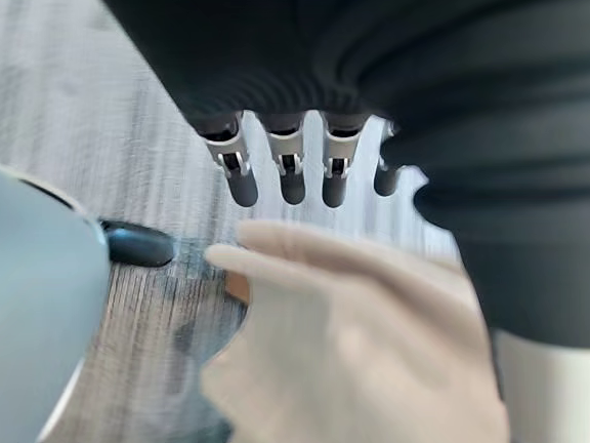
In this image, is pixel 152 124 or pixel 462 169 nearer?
pixel 462 169

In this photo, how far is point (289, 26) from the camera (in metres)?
0.064

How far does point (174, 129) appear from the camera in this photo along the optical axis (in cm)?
55.3

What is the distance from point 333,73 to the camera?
0.072m

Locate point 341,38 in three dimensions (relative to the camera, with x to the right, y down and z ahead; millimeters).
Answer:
(9, -36, 61)

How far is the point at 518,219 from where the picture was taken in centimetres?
5.7

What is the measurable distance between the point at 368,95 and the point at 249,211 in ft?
1.783

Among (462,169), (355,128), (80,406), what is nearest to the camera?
(462,169)

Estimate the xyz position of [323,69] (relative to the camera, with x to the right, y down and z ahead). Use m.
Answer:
(0.007, -0.036, 0.073)

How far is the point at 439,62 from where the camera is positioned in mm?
53

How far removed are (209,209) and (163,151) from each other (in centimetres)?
12.6

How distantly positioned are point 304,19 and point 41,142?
575 millimetres

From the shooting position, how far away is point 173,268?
544mm

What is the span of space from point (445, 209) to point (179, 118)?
57.2 cm

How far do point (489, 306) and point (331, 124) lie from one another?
0.306 ft

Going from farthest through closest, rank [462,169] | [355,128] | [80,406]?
[80,406] → [355,128] → [462,169]

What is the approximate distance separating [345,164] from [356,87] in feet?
0.294

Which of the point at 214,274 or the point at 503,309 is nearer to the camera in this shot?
the point at 503,309

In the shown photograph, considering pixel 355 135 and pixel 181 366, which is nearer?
pixel 355 135

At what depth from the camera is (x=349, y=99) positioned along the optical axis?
0.087 metres

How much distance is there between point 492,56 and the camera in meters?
0.048

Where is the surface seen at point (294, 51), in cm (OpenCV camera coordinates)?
(0.0, -3.9, 7.1)

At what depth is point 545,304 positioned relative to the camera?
0.062 meters
